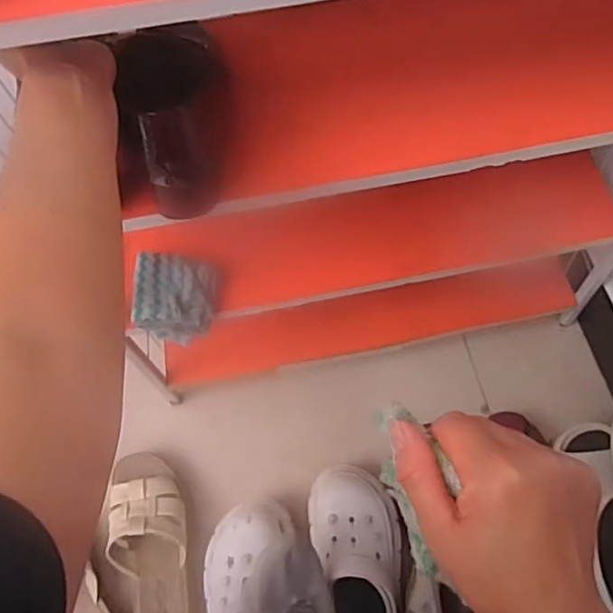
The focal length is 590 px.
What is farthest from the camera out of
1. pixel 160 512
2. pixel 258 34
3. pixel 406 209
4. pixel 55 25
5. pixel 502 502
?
pixel 160 512

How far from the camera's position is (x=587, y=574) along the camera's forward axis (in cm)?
27.1

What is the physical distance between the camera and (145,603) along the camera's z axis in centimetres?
75.6

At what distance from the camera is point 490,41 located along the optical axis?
1.936 feet

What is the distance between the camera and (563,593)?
263mm

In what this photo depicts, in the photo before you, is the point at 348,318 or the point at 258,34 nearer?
the point at 258,34

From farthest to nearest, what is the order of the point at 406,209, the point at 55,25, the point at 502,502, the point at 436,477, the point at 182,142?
1. the point at 406,209
2. the point at 182,142
3. the point at 55,25
4. the point at 436,477
5. the point at 502,502

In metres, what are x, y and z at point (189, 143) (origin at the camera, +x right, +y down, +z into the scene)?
(-0.086, -0.124, 0.450)

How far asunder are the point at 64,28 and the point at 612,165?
64.6cm

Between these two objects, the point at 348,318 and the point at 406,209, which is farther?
the point at 348,318

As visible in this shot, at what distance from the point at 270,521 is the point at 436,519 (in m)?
0.516

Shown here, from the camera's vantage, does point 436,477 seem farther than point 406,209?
No

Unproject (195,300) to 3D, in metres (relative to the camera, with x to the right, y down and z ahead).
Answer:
(-0.116, -0.008, 0.648)

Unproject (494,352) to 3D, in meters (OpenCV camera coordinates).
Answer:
(0.327, 0.078, 1.007)

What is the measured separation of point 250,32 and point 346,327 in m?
0.437

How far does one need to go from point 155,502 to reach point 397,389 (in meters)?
0.373

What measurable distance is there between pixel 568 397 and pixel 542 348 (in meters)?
0.089

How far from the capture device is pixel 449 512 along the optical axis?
11.05 inches

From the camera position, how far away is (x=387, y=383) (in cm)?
90.0

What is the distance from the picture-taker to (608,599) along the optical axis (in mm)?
644

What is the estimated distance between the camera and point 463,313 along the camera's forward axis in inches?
35.18

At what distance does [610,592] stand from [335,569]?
30.2 centimetres

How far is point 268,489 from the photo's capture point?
0.871 meters
